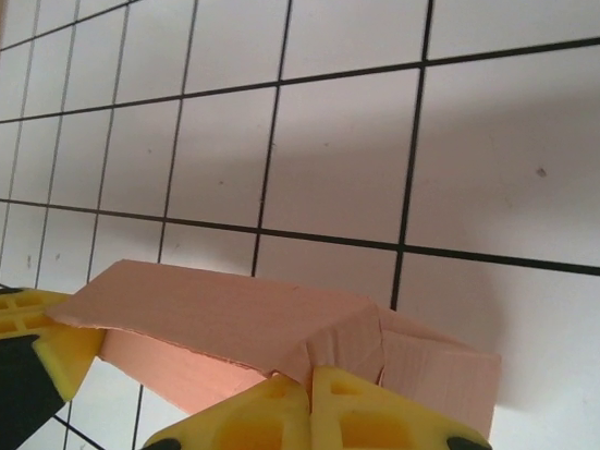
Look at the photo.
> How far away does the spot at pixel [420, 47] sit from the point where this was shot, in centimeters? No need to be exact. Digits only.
24
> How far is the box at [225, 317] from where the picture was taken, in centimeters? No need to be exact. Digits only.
12
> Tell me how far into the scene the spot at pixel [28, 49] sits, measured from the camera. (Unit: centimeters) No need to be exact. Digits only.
53
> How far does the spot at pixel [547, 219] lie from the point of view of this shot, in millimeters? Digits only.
191
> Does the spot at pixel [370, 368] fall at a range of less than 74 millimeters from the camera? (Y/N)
N
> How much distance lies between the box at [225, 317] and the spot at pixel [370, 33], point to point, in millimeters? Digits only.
202
